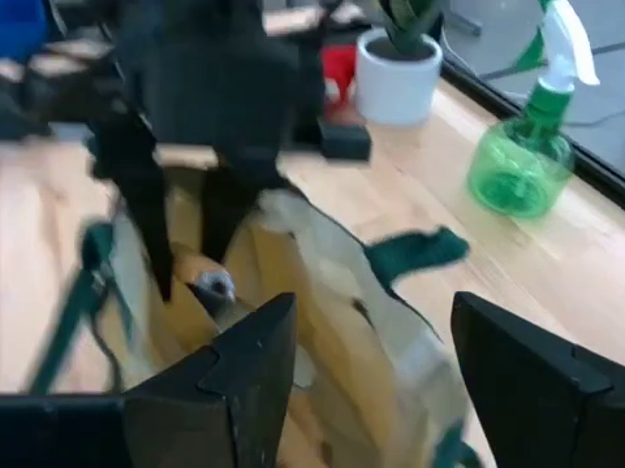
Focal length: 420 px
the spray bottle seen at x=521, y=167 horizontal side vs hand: right
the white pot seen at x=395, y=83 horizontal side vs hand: right
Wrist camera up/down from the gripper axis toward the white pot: up
